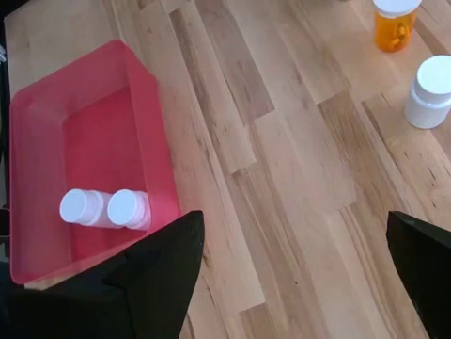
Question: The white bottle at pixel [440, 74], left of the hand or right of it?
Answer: Right

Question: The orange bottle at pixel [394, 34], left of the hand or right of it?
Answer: Right

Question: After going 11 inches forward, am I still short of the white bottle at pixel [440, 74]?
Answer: No

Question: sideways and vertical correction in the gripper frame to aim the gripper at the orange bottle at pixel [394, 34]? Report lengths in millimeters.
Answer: 115 millimeters to the right and 76 millimeters up

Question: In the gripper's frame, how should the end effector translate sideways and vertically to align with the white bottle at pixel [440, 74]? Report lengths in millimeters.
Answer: 126 millimeters to the right and 41 millimeters up

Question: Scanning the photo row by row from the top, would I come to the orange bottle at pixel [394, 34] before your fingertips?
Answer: Yes

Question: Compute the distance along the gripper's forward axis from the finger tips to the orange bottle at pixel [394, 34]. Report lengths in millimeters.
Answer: 243 millimeters

